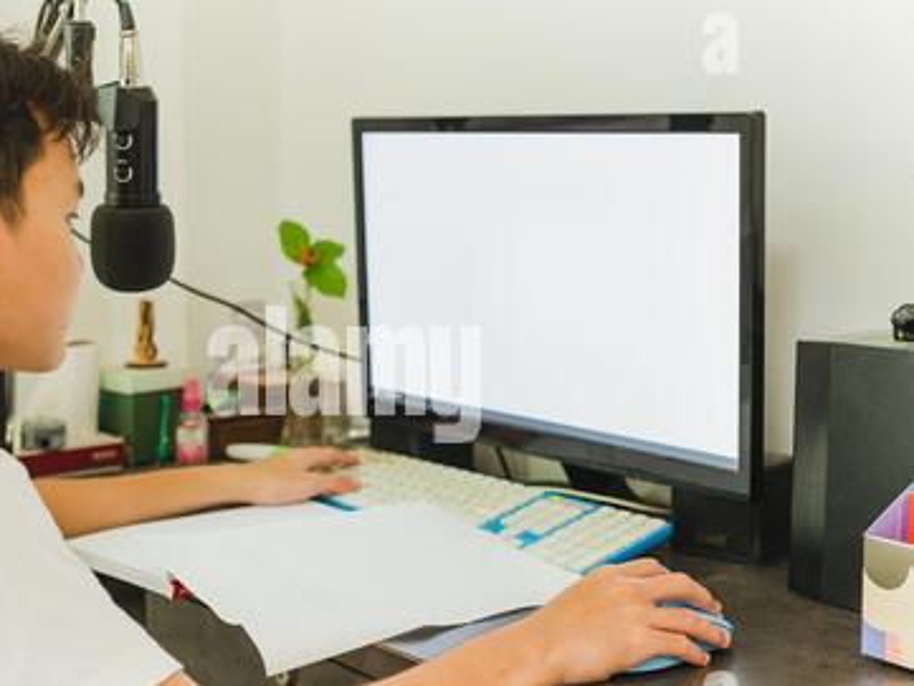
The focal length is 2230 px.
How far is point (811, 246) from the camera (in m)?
2.04
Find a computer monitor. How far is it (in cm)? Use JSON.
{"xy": [578, 282], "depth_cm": 205.7}
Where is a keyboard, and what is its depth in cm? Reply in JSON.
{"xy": [510, 510], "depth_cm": 203.9}
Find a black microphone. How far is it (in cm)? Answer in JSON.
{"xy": [132, 196], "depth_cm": 205.1}
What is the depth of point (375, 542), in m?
1.94
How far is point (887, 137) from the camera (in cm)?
196.7
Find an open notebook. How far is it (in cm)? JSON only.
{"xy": [327, 575], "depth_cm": 186.0}
